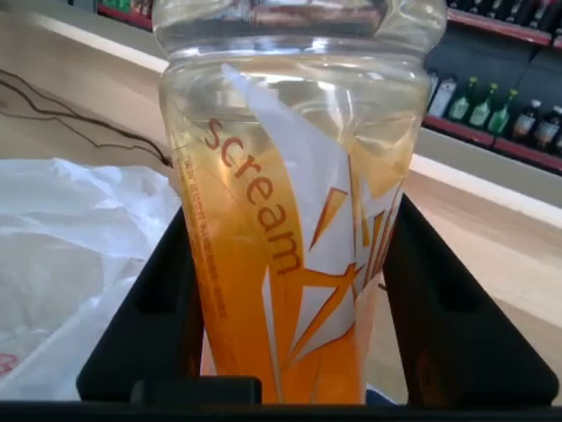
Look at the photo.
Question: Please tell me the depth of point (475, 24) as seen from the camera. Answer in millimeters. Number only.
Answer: 1521

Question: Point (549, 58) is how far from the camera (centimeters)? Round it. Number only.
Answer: 157

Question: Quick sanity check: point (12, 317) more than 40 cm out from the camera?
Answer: no

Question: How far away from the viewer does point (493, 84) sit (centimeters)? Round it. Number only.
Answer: 167

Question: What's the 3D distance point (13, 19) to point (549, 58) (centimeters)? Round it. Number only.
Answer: 182

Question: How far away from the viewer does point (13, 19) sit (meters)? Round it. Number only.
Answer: 0.66

